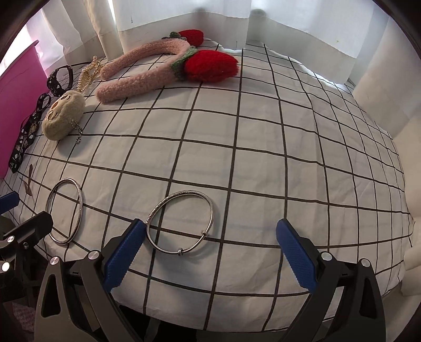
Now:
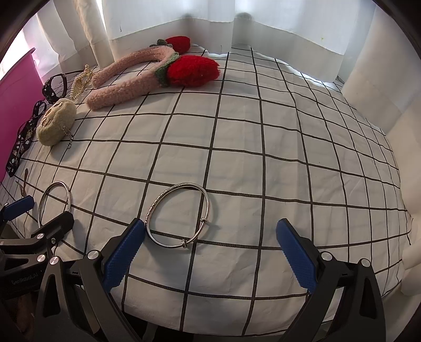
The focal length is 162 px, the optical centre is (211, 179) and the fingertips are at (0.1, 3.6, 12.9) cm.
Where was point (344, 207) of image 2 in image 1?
[355, 208]
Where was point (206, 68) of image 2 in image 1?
[226, 64]
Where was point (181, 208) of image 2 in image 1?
[206, 208]
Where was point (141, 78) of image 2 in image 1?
[157, 71]
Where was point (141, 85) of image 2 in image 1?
[156, 78]
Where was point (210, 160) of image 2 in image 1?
[234, 159]
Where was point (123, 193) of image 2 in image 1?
[142, 192]
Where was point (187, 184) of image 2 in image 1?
[213, 184]
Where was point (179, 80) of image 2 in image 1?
[197, 75]
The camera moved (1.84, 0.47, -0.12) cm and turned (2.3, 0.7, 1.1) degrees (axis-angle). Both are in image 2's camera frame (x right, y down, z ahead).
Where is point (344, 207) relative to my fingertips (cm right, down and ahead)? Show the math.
Match in image 1: (355, 208)
Lens distortion: too large to triangulate
Depth by eye ≈ 11.6 cm
Right of the camera ≈ 12.9 cm
Down from the camera ≈ 2.7 cm
From the fingertips = (right, down, depth) - fingertips = (12.9, 2.7, 11.6) - (0.1, 3.6, 12.9) = (12.8, -0.9, -1.3) cm
Is that point where the fingertips would close? no
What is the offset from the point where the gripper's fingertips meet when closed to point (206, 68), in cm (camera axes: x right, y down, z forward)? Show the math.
Match in image 1: (226, 64)
Lens distortion: too large to triangulate
Depth by eye ≈ 15.5 cm
Right of the camera ≈ -0.6 cm
Down from the camera ≈ -12.8 cm
From the fingertips = (right, down, depth) - fingertips = (-0.6, -12.8, 15.5) - (0.1, 3.6, 12.9) = (-0.7, -16.4, 2.6) cm
Is that point where the fingertips would close? no
